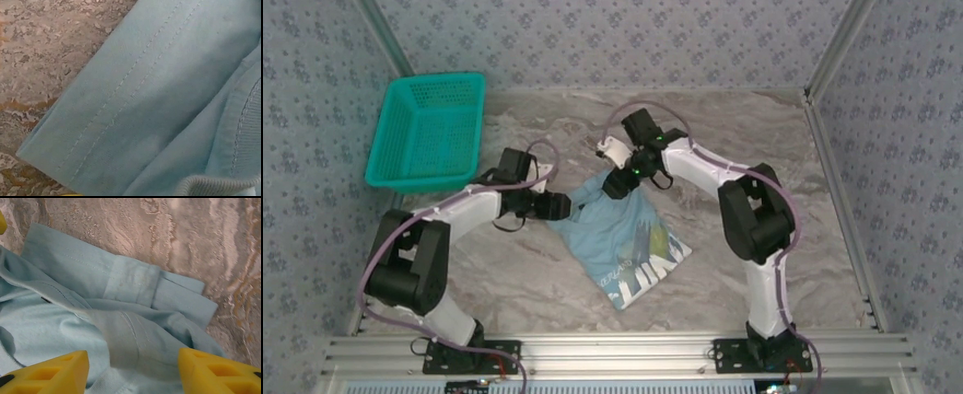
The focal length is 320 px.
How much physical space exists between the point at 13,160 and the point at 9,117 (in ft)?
0.050

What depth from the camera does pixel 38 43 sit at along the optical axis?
0.401ft

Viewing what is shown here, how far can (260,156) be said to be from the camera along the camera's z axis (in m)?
0.103

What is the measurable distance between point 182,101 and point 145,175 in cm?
3.3

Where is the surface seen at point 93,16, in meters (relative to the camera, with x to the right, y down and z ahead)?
(-0.014, -0.031, 0.127)

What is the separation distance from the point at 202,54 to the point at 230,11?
0.024m

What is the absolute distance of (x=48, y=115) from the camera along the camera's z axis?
12.2 cm

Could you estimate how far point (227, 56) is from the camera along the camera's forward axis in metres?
0.136

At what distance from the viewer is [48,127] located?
12.1 centimetres

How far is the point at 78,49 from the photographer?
0.413ft

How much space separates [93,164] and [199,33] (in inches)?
2.69

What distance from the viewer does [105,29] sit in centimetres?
12.8

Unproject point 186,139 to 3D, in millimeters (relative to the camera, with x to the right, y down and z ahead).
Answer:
(22, 16, 123)

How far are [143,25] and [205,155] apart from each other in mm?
57

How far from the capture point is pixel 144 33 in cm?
12.9

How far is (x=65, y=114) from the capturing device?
122 mm

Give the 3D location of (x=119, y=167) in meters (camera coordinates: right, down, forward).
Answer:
(-0.004, 0.027, 0.126)
